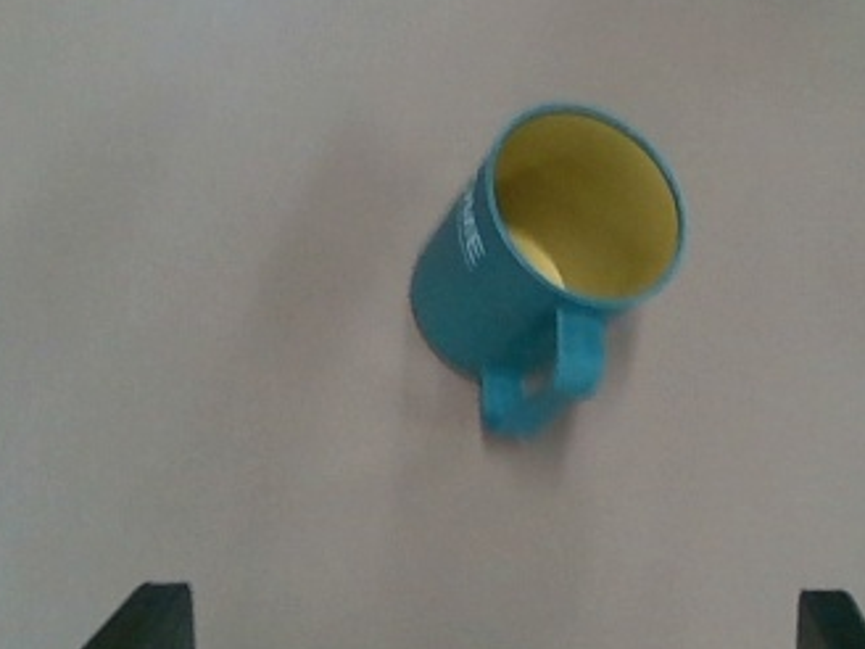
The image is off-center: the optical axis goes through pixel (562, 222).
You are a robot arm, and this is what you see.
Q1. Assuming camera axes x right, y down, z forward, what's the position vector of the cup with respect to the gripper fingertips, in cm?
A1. (1.1, -5.6, 27.4)

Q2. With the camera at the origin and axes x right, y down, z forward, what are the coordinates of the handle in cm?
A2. (-1.8, 7.3, 39.7)

